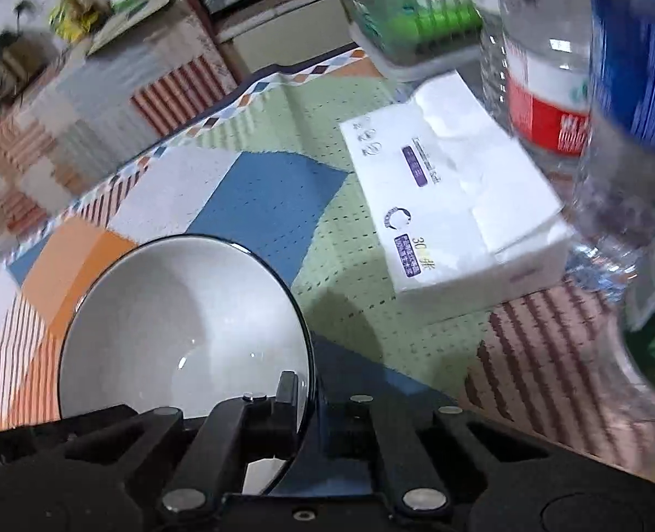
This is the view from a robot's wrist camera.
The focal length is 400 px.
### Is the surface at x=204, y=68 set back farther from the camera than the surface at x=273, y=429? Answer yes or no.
Yes.

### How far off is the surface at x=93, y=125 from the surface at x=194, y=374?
112.2 cm.

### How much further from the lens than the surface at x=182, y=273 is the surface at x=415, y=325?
5.1 cm.

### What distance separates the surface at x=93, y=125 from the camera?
100.3 cm.

